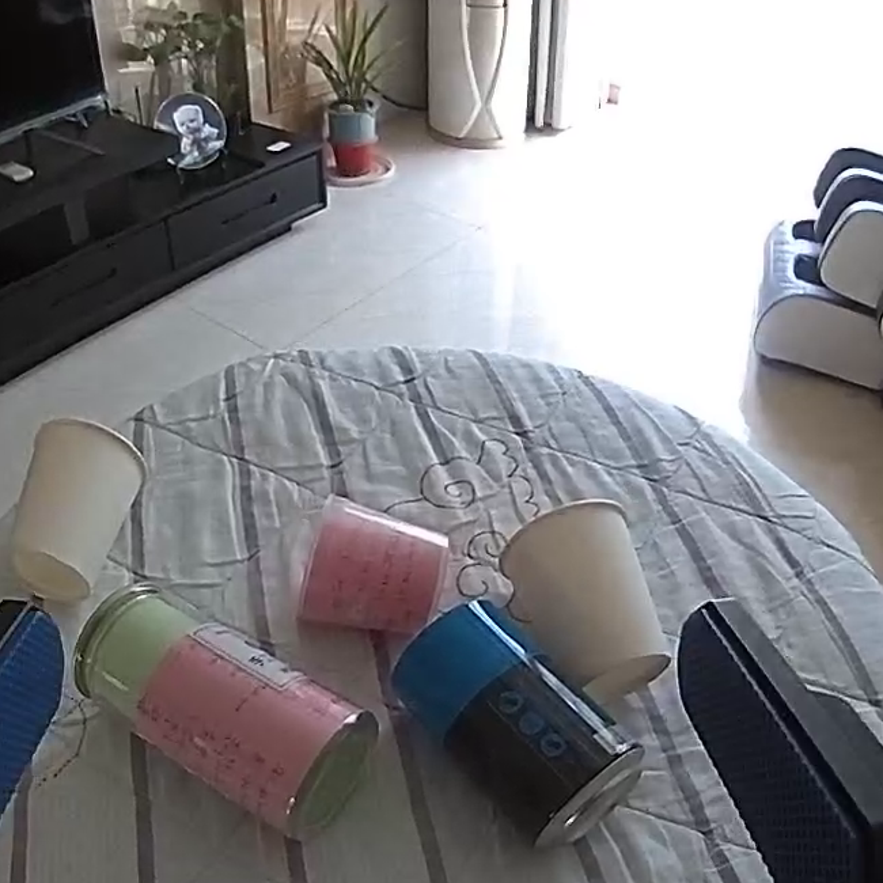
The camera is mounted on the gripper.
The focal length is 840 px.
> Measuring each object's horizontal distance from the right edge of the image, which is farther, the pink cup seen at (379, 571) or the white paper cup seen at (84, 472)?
The white paper cup.
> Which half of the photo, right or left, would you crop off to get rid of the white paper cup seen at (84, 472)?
Left.
